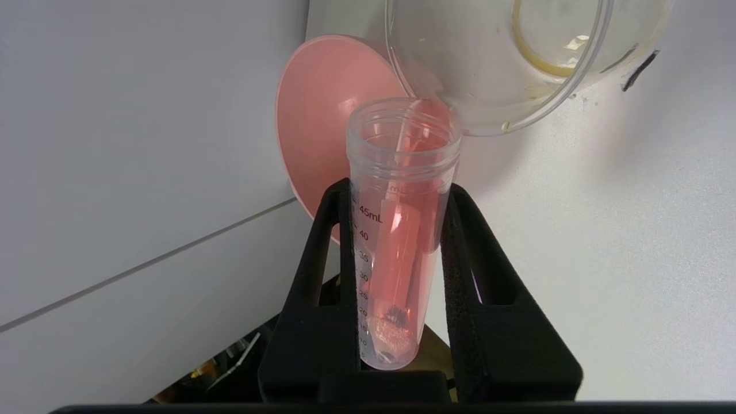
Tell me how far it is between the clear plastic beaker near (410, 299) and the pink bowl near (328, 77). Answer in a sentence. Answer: It's about 0.197 m.
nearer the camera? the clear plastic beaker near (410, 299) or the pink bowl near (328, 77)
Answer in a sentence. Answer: It's the clear plastic beaker.
